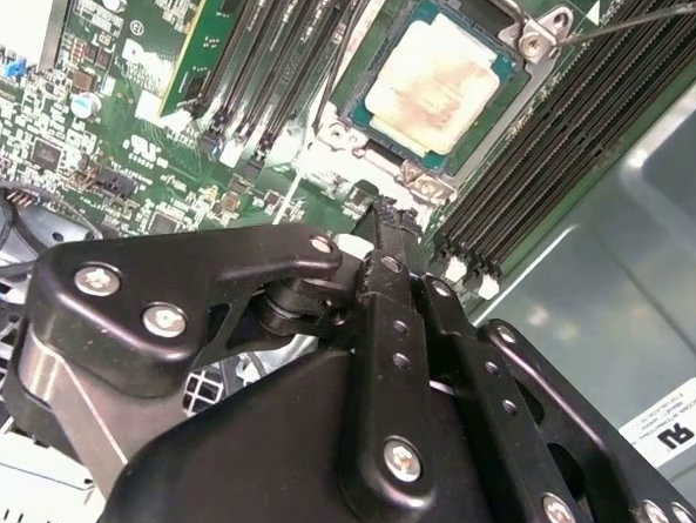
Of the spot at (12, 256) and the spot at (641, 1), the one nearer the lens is the spot at (641, 1).
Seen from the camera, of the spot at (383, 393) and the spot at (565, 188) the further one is the spot at (565, 188).
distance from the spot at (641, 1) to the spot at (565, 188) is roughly 0.076 meters
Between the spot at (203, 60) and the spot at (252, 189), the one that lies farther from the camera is the spot at (252, 189).
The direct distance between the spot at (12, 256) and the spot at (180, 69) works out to 0.152 meters.
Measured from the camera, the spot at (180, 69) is 0.158 meters away.
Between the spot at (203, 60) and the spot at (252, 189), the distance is 0.064 meters.
